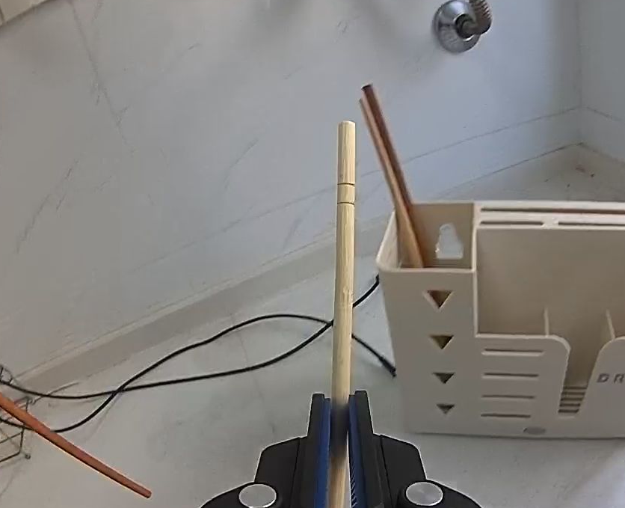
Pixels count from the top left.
<question>What's the camera's distance to the spot at pixel (x=95, y=369) (cm)? Reply in plain English.</question>
<answer>The spot at pixel (x=95, y=369) sits 53.1 centimeters from the camera.</answer>
<question>So which is further, the spot at pixel (x=529, y=410) or the spot at pixel (x=283, y=71)? Reply in plain English.</question>
<answer>In this photo, of the spot at pixel (x=529, y=410) and the spot at pixel (x=283, y=71), the more distant one is the spot at pixel (x=283, y=71).</answer>
<question>Which one's nearer, the spot at pixel (x=75, y=506) or the spot at pixel (x=607, y=488)? Reply in plain English.</question>
<answer>Between the spot at pixel (x=75, y=506) and the spot at pixel (x=607, y=488), the lens is nearest to the spot at pixel (x=607, y=488).</answer>
